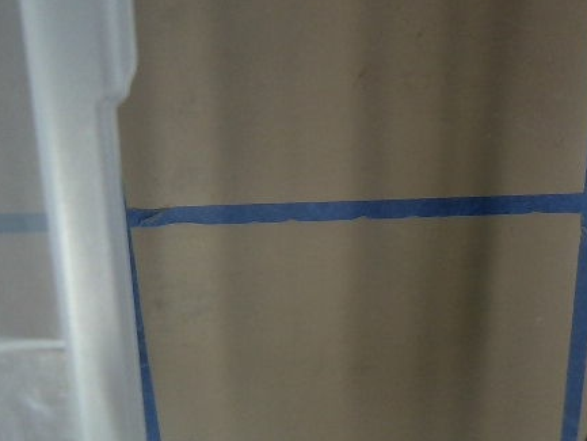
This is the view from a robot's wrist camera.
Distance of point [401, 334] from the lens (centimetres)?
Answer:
33.6 cm.
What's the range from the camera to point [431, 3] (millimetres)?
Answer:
Estimated at 284 mm.
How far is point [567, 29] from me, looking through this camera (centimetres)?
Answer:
Its depth is about 28.3 cm.
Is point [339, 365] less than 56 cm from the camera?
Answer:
Yes.
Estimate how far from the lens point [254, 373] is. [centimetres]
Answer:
Point [254, 373] sits about 34.8 cm away.
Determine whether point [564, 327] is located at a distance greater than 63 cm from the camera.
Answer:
No.
